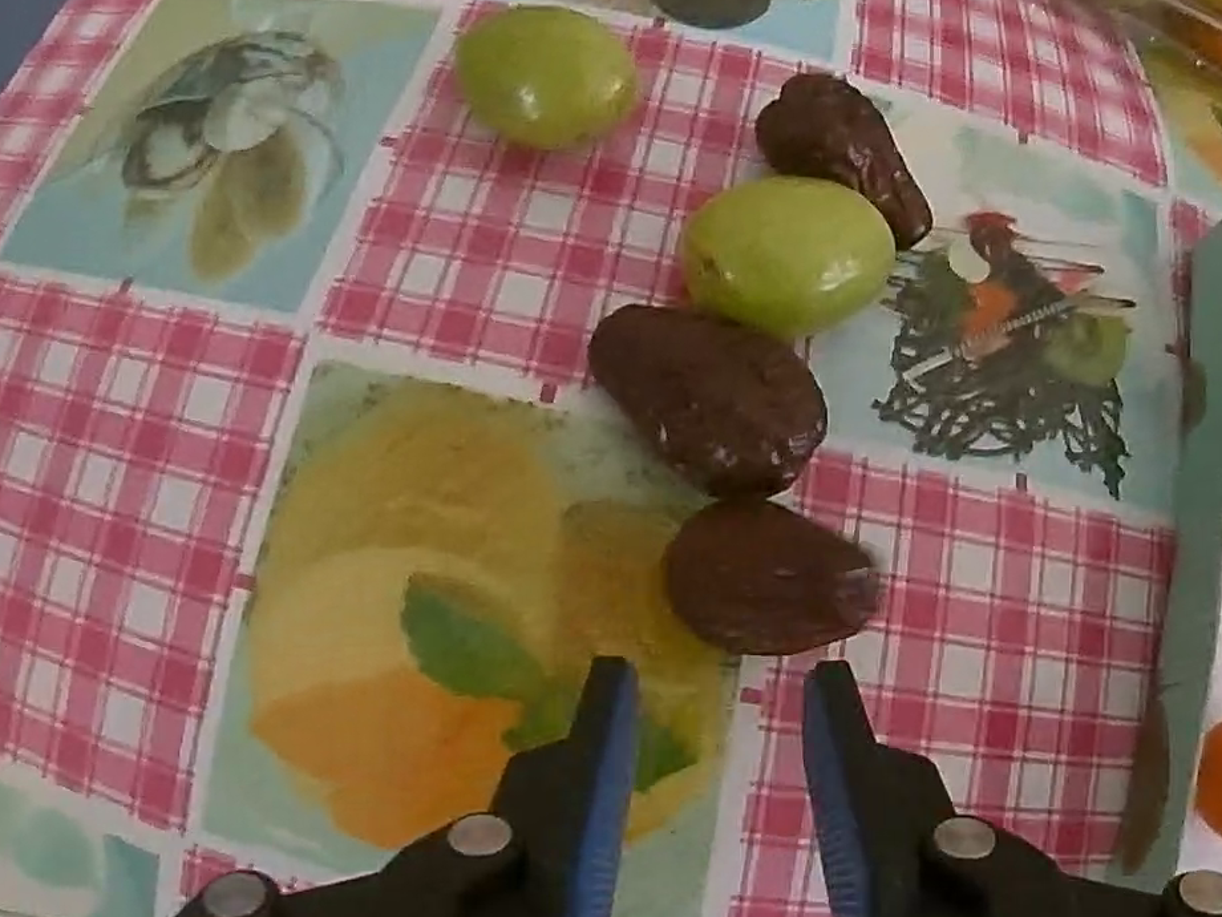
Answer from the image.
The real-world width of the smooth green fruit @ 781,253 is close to 1.9 inches.
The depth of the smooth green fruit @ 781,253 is 6.9 inches.
